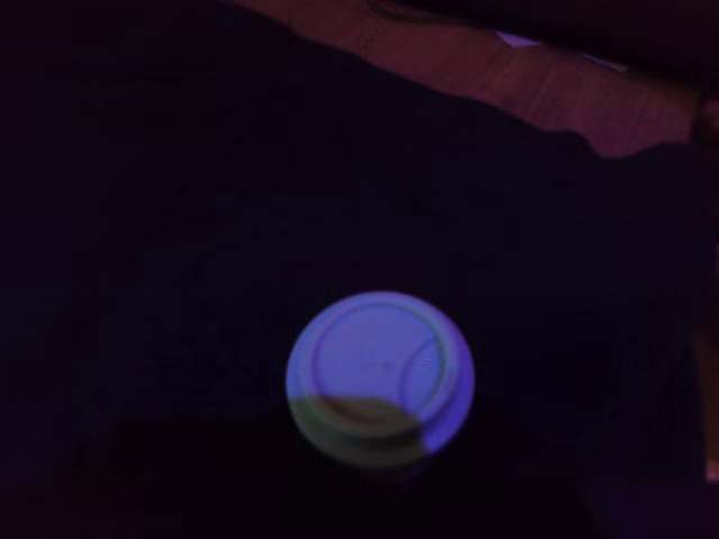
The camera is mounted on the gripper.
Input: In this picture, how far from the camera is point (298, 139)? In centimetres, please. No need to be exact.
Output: 21
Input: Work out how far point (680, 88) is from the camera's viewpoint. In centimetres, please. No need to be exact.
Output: 30
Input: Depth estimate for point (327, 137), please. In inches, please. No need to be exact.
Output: 9
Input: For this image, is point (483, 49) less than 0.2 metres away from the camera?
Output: No
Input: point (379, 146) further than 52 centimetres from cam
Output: No
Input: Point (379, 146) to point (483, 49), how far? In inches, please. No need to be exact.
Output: 5
